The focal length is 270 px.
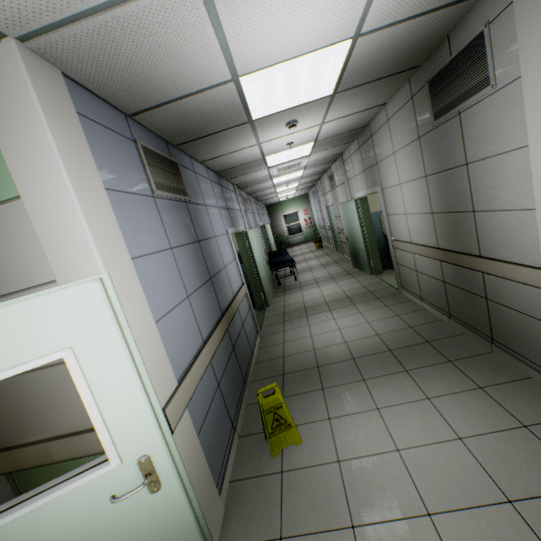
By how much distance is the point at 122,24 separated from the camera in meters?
1.43

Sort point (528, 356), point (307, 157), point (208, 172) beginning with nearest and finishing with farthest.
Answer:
point (528, 356) → point (208, 172) → point (307, 157)

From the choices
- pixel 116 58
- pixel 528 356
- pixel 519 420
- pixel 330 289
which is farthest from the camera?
pixel 330 289

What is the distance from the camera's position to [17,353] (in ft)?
4.04

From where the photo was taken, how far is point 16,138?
1.43 m

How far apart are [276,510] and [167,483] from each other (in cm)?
104

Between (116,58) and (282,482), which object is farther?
(282,482)

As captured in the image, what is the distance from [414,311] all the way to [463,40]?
3573mm

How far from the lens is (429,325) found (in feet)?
13.1

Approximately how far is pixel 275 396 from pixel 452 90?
3.43 meters

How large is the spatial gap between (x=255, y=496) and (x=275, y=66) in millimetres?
3537

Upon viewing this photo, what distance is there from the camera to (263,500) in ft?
7.09

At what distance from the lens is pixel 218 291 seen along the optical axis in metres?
3.59

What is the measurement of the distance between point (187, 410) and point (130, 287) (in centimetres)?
101

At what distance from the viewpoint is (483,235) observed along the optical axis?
9.05 ft

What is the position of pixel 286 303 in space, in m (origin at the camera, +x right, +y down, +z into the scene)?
(0.42, 0.85, 6.92)

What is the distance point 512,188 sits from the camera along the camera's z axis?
2271 mm

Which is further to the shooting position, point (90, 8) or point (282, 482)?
point (282, 482)

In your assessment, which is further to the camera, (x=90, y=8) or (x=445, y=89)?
(x=445, y=89)

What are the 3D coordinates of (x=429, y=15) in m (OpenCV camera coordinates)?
(1.26, -2.01, 2.13)

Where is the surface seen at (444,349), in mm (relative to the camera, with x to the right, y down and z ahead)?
(2164, 984, 3369)

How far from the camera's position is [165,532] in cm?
152

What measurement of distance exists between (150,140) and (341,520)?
3.57 m
